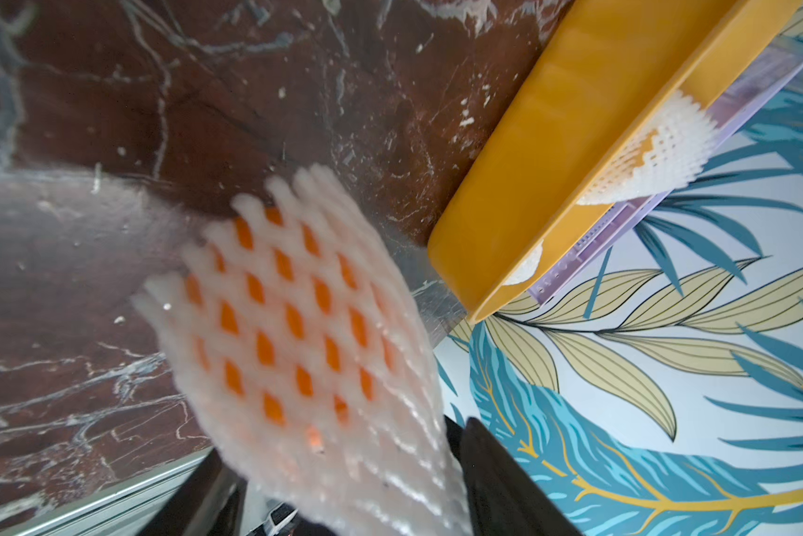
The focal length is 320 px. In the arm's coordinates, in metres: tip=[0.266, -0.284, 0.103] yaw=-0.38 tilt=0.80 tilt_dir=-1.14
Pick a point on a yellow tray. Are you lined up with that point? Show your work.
Yellow tray: pixel (651, 34)
Spot straight below the gripper: (235, 239)
Gap right in the picture ≈ 0.180 m
Gap up in the picture ≈ 0.045 m
Picture right, in the arm's axes = (cos(yaw), sin(yaw)) = (cos(-0.38), sin(-0.38)) = (0.929, -0.371)
Picture up, in the arm's axes = (-sin(yaw), cos(yaw)) = (0.371, 0.929)
Move = gap right × picture right + gap up × picture up = 0.180 × (0.929, -0.371) + 0.045 × (0.371, 0.929) = (0.184, -0.025) m
Target = tip + move = (0.266, -0.284) + (0.184, -0.025) = (0.450, -0.309) m
Length of the move = √(0.184² + (-0.025)²) = 0.186 m
Lined up (within 0.02 m)? 0.186 ≥ 0.02, so no
